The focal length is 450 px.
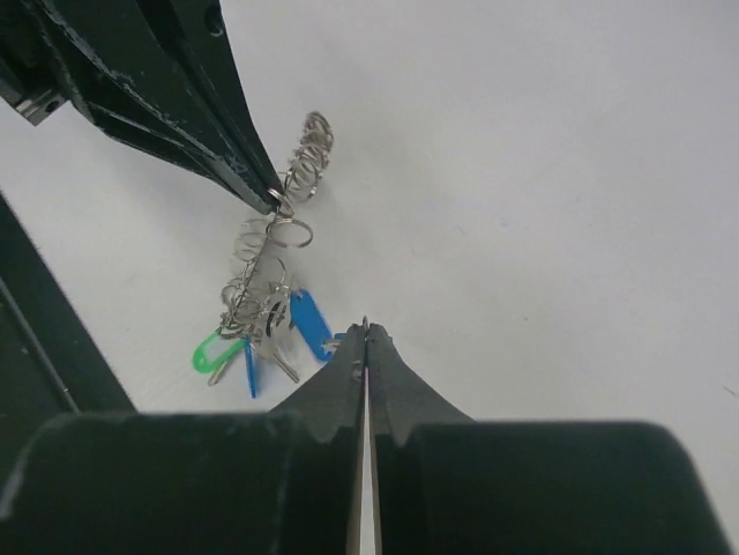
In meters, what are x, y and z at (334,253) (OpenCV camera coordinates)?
(-0.028, -0.023, 0.347)

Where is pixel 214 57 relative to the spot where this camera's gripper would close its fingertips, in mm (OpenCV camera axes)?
(-53, -96, 5)

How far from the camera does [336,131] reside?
1.253ft

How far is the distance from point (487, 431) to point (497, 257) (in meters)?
0.336

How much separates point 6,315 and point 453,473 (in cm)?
38.7

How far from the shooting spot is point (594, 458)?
0.032 meters

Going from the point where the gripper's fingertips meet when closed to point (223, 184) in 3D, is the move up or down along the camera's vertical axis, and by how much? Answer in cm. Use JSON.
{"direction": "up", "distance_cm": 6.2}

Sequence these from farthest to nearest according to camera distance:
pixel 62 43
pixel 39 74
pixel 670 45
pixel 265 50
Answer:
pixel 670 45 → pixel 265 50 → pixel 39 74 → pixel 62 43

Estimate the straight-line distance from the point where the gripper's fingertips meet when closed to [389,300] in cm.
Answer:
18.9

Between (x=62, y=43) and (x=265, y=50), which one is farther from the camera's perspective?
(x=265, y=50)

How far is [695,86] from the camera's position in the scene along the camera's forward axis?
0.425m

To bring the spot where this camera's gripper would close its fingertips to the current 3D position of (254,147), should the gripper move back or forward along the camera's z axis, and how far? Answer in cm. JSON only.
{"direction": "forward", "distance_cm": 3.2}

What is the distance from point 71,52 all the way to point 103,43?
3.0cm

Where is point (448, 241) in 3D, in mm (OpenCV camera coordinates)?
(61, -34, 356)

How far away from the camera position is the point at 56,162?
1.169 feet

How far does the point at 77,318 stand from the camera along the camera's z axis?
0.320 meters

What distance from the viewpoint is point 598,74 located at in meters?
0.421

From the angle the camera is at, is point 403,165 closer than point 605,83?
Yes

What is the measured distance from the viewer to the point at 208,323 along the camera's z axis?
324mm

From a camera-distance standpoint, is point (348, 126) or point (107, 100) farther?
point (348, 126)

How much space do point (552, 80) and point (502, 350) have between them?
0.263 m

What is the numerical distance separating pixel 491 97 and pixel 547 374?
0.808ft

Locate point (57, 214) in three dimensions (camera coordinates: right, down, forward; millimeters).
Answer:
(-241, -53, 343)

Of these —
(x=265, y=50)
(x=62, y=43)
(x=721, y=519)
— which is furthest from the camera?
(x=265, y=50)

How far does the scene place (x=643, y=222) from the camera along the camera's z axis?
0.374 meters

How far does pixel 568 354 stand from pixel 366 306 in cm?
15.4

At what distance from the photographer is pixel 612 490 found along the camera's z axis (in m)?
0.030
